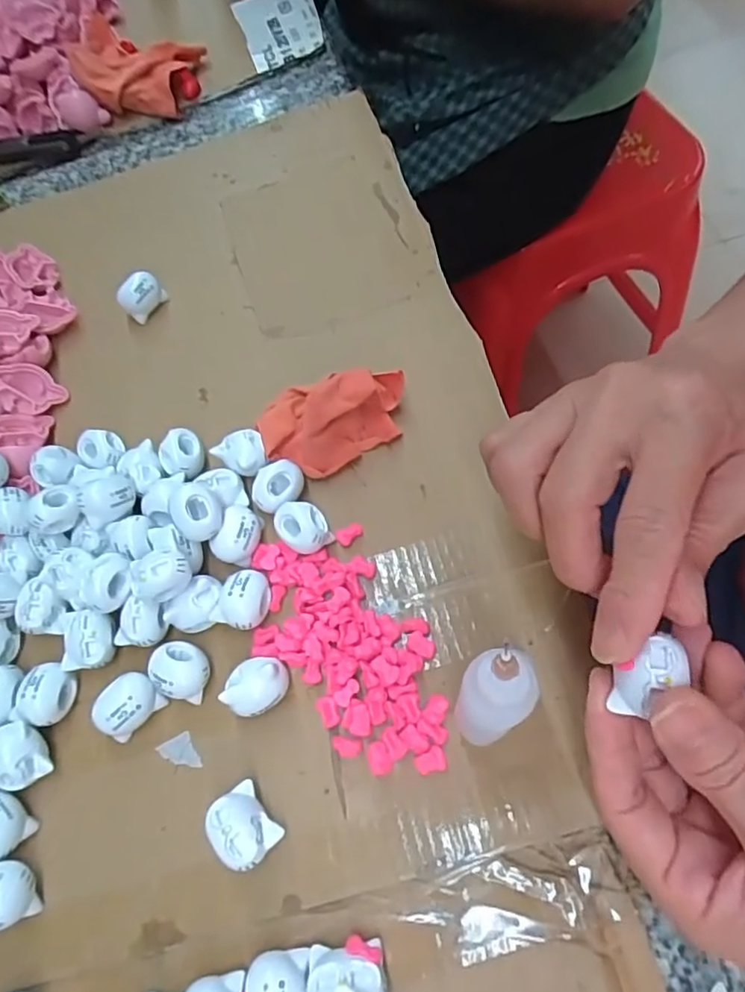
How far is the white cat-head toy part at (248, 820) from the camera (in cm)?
22.3
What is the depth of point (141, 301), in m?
0.34
